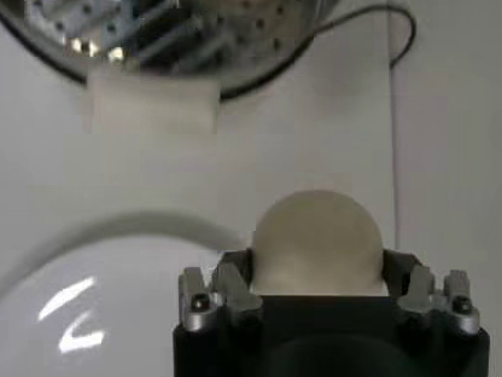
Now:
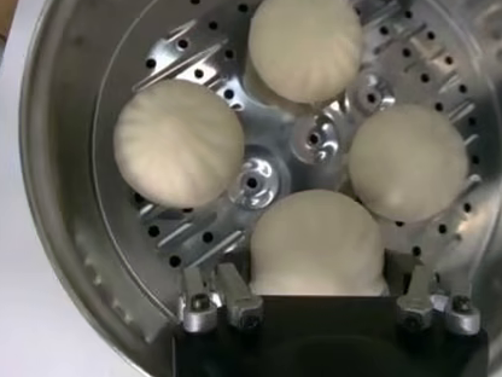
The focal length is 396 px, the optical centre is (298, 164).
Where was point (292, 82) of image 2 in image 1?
out of view
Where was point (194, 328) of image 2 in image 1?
on the gripper
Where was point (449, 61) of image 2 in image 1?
out of view
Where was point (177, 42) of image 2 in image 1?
out of view
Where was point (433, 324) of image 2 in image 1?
on the gripper
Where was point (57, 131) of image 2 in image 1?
out of view
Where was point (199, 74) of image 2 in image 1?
out of view
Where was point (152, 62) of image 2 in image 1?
out of view
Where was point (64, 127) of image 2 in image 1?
out of view
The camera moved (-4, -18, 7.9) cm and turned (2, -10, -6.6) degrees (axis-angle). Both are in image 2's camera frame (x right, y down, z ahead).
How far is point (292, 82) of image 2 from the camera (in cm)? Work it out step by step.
Same point in image 1: out of view, so can't triangulate
Depth by eye ≈ 24.2 cm
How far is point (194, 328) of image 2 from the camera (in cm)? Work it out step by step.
Same point in image 1: it moves with the camera, so can't triangulate
Depth by eye ≈ 14.3 cm
